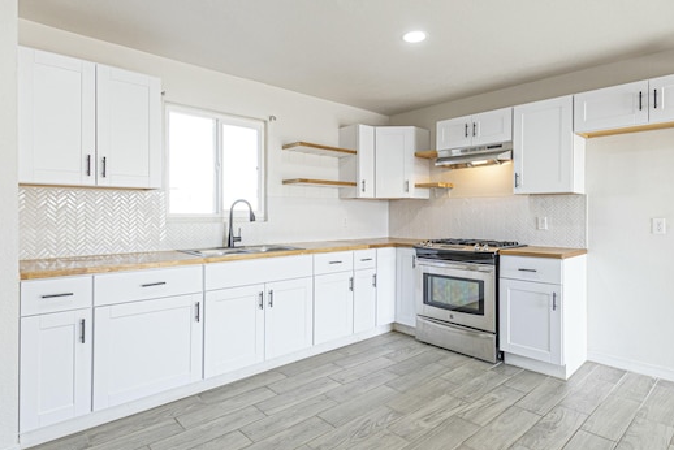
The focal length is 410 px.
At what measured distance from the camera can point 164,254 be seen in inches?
119

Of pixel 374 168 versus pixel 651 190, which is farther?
pixel 374 168

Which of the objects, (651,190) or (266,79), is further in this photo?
(266,79)

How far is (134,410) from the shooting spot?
255cm

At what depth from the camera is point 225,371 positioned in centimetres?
289

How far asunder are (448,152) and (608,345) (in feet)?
7.02

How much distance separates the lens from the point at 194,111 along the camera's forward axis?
11.1 ft

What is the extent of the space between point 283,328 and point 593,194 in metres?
2.75

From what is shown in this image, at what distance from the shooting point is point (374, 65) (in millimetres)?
3266

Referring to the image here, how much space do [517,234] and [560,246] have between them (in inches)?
15.7

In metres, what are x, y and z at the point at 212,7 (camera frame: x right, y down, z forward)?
(-0.72, -1.27, 2.35)

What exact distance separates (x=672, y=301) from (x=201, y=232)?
12.0 feet

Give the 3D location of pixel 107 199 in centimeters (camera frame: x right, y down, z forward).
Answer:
(-162, -18, 290)

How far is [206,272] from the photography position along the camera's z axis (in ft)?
9.06

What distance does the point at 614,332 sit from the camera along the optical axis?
3.20 m

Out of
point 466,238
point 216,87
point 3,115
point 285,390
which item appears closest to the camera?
point 3,115

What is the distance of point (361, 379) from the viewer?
9.99 ft

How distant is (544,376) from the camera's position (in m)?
3.08

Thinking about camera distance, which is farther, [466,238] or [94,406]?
[466,238]

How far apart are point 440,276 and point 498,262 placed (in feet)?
1.86

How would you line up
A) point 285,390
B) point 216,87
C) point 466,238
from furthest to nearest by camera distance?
point 466,238
point 216,87
point 285,390

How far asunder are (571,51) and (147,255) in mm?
3424

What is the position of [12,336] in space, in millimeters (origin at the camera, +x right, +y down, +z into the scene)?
(-1602, 548, 2061)
